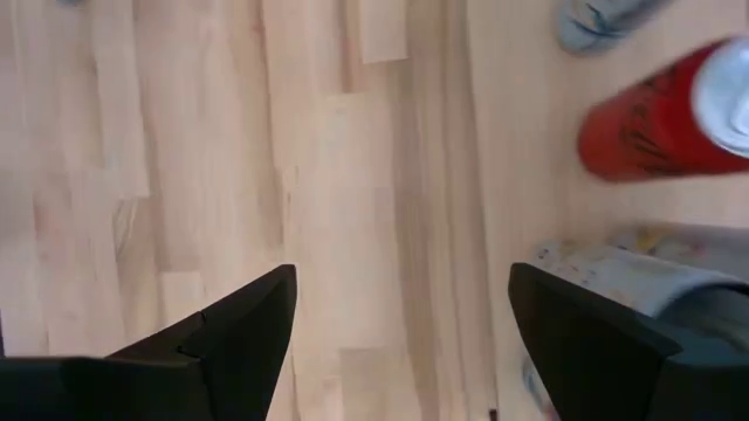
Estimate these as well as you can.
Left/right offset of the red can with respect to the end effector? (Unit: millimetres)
The off-center distance of the red can from the gripper centerline is 135 millimetres to the right.
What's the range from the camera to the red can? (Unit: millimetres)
In this image, the depth of the red can is roughly 184 millimetres.
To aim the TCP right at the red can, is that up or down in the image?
In the camera picture, the jaws need to travel toward the red can by going up.
